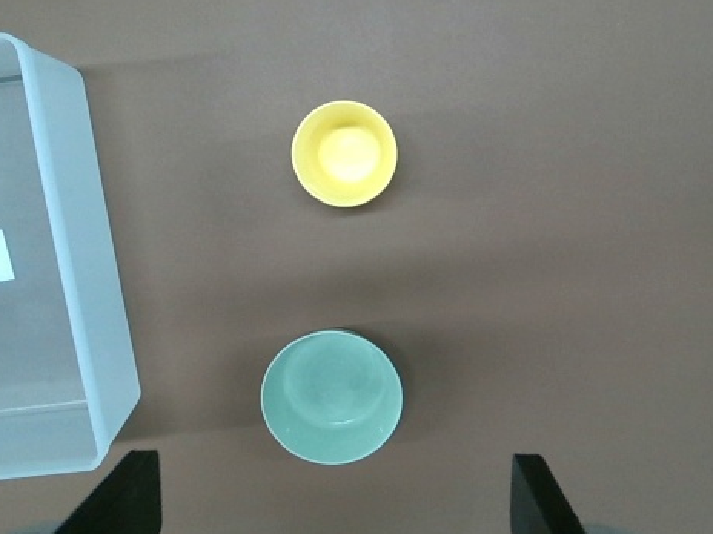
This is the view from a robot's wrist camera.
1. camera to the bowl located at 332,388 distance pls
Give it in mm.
549 mm.
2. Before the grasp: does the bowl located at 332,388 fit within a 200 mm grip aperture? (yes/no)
Yes.
